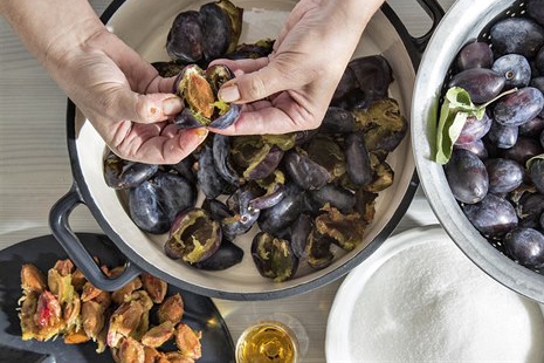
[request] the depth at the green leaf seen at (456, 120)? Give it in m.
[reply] About 0.859 m
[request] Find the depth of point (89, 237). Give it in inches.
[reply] About 41.1 in
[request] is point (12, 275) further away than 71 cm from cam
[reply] Yes
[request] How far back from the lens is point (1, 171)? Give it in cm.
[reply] About 107.9 cm
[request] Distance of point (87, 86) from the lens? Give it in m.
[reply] About 0.889 m
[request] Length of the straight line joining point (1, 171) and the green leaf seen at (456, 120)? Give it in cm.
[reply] About 47.1 cm
